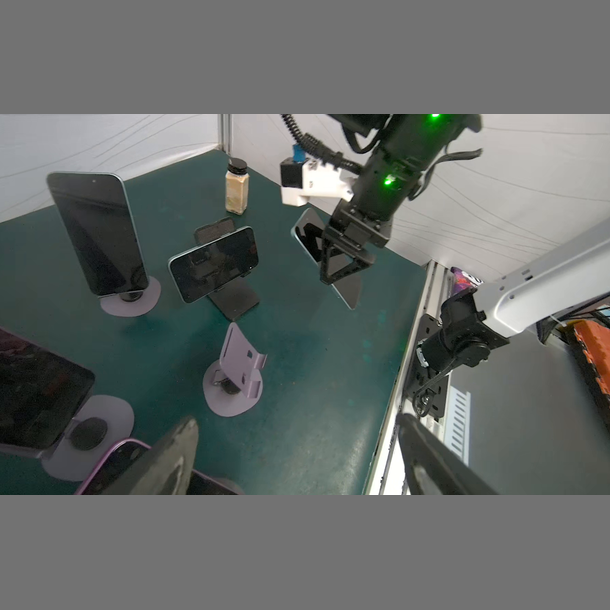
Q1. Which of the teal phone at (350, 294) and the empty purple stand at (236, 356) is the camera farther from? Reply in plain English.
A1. The teal phone is the more distant one.

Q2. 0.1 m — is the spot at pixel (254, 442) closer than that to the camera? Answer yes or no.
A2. No

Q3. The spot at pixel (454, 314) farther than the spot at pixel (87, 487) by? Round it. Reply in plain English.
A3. The spot at pixel (454, 314) is 0.23 m farther back.

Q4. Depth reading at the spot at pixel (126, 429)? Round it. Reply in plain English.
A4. Approximately 0.28 m.

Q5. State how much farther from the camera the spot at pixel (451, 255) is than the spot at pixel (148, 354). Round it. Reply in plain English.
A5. It's 0.29 m deeper.

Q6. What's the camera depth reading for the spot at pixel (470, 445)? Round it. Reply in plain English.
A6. Somewhere near 0.39 m.

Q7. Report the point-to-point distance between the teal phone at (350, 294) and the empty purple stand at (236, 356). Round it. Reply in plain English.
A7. About 0.18 m apart.

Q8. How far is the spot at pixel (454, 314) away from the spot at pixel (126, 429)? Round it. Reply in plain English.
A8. Looks like 0.48 m.

